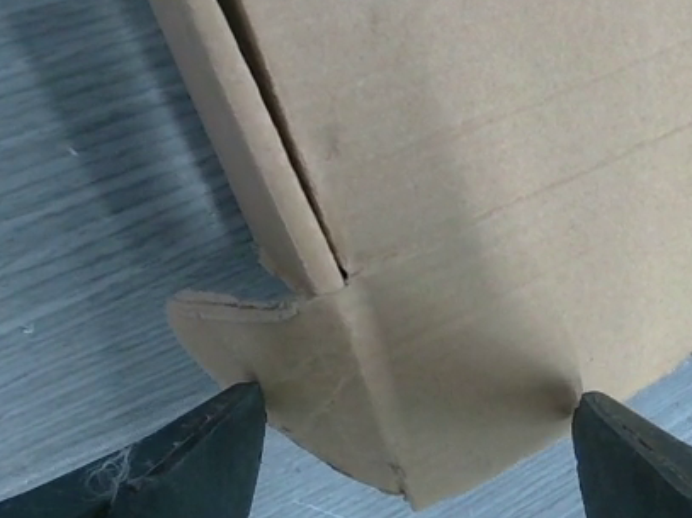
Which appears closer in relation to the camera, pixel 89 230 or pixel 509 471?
pixel 89 230

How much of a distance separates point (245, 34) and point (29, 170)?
0.076 m

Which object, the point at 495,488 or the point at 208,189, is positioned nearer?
the point at 208,189

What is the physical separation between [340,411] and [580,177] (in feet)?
0.219

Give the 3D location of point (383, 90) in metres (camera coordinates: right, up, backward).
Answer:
(0.006, 0.028, -0.114)

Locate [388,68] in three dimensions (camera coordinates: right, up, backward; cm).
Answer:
(0.7, 3.1, -11.3)

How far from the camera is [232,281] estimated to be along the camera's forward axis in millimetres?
175

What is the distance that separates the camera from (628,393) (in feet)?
0.477

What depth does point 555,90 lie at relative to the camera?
0.124 m

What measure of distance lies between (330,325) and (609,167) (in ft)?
0.212

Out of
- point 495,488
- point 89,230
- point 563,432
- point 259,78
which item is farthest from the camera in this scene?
point 495,488

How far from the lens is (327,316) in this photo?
12.0cm

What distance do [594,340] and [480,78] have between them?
0.200ft

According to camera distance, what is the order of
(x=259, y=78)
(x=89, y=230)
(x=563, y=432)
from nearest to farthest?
1. (x=259, y=78)
2. (x=563, y=432)
3. (x=89, y=230)

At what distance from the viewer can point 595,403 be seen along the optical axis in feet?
0.413

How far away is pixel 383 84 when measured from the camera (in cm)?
11.3

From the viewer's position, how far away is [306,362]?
0.131m

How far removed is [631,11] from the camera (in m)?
0.126

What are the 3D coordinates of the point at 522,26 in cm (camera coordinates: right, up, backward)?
(3.2, 4.2, -12.0)

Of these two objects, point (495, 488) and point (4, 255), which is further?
point (495, 488)

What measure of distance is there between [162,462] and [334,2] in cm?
7.5

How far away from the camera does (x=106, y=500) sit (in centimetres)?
8.4

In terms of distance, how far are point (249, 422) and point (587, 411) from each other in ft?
0.228
